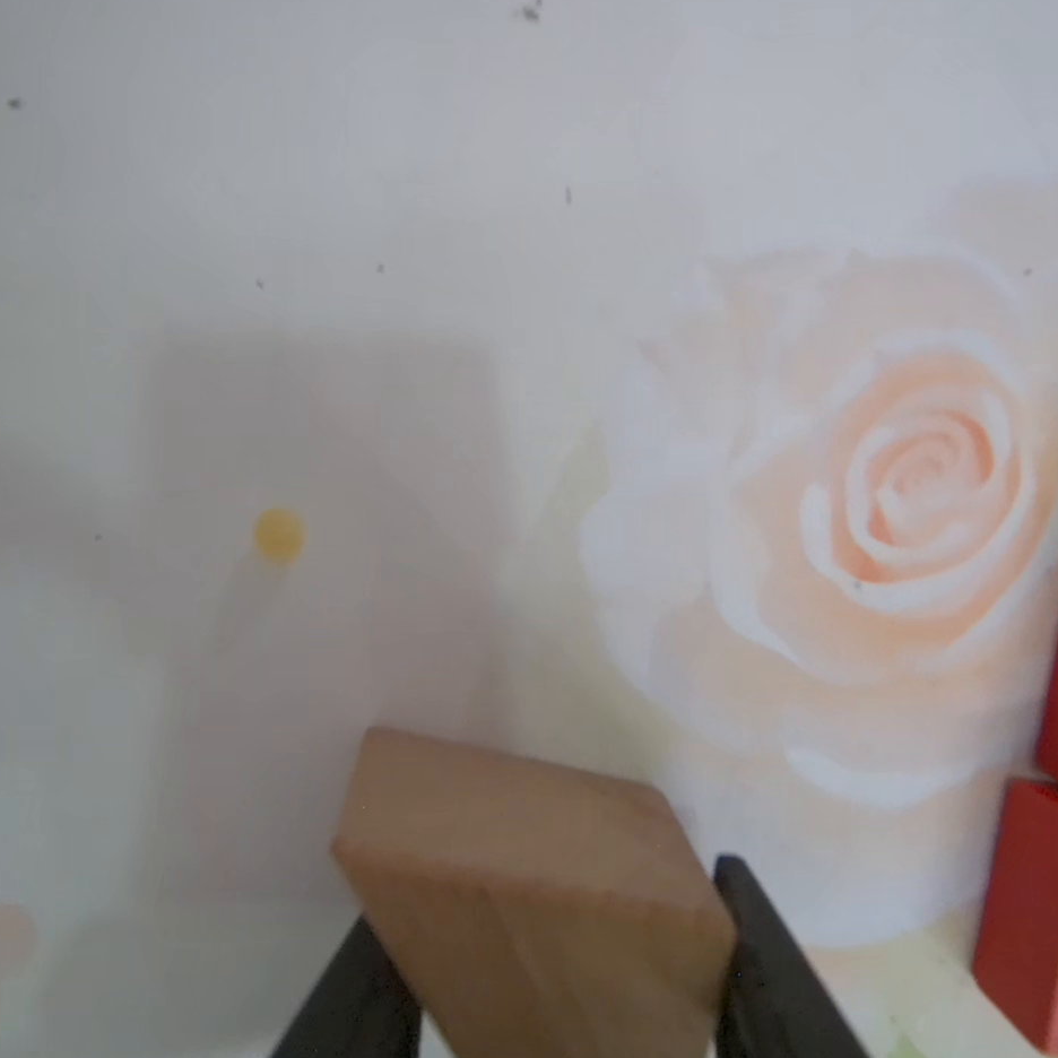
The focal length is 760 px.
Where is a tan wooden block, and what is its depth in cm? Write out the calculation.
Location: (548, 916)
Edges: (375, 933), (717, 1009)
Size in the image = sqrt((717 - 375)^2 + (1009 - 933)^2) = 350 px
Actual size ≈ 3.4 cm
Distance from the camera = focal length * actual size / size in the image = 760 * 3.4 / 350 = 7.4 cm
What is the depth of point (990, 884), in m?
0.11
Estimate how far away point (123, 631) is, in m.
0.09
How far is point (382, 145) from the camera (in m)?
0.10
